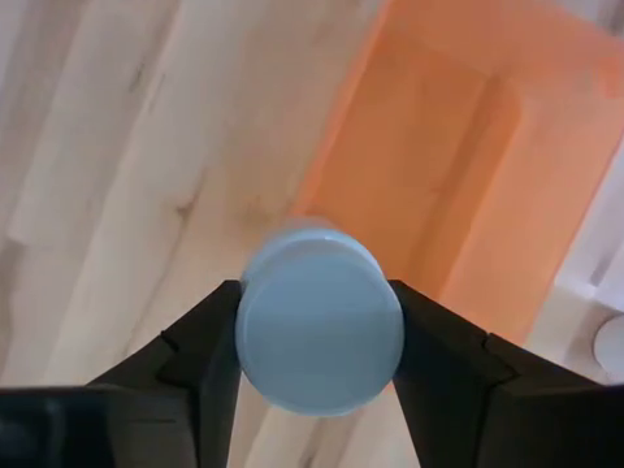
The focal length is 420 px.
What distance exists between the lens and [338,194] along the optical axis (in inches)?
9.99

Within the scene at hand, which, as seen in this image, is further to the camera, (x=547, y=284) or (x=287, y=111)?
(x=547, y=284)

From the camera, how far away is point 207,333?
0.244ft

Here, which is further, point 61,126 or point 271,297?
point 61,126

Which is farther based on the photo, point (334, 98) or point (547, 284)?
point (547, 284)

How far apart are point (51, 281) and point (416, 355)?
0.222 meters

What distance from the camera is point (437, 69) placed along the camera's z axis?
252 millimetres

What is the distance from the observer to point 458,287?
277 millimetres

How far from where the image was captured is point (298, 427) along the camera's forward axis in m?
0.273

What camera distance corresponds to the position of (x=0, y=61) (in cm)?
20.9

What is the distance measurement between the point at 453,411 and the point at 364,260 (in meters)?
0.032

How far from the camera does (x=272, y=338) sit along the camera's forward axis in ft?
0.292

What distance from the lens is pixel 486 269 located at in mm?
279

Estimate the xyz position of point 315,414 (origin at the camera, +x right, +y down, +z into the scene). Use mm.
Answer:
(1, 39, 92)

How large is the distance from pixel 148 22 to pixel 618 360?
348 millimetres

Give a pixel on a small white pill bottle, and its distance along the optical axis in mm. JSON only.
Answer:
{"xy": [320, 319], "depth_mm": 90}

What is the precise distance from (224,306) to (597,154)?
0.931 feet

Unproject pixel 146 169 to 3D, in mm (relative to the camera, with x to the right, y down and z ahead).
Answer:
(-93, -36, 231)
